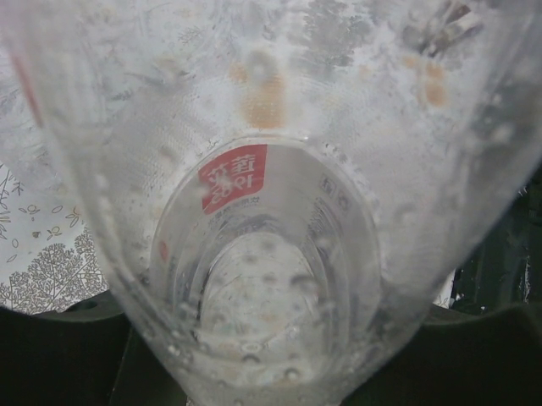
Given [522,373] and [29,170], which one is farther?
[29,170]

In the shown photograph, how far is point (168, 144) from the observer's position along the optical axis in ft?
0.882

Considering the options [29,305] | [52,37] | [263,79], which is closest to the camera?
[29,305]

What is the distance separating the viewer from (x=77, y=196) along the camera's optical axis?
0.281m

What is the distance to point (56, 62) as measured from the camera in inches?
10.68

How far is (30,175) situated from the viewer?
0.921 ft

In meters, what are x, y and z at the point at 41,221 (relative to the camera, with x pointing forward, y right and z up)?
(0.267, -0.181, -0.012)

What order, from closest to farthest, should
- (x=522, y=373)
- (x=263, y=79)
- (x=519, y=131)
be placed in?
(x=522, y=373) → (x=263, y=79) → (x=519, y=131)

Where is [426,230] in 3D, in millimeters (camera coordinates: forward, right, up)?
(281, 138, -21)

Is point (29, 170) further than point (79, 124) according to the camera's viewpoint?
Yes

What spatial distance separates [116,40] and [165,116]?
8.4 cm

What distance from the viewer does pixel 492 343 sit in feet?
0.130

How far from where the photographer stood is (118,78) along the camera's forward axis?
0.279 m

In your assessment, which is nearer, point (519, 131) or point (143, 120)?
point (143, 120)

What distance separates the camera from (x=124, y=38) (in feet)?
0.947

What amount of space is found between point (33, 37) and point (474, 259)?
1.458 ft

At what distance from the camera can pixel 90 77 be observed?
0.272m

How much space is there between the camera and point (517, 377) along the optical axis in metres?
0.038

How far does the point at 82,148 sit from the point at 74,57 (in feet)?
0.272

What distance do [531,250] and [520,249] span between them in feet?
0.038

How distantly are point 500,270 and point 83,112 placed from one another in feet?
1.322

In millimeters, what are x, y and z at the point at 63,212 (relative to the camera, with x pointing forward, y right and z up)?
(272, -167, -6)

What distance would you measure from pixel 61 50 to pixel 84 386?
30.4cm
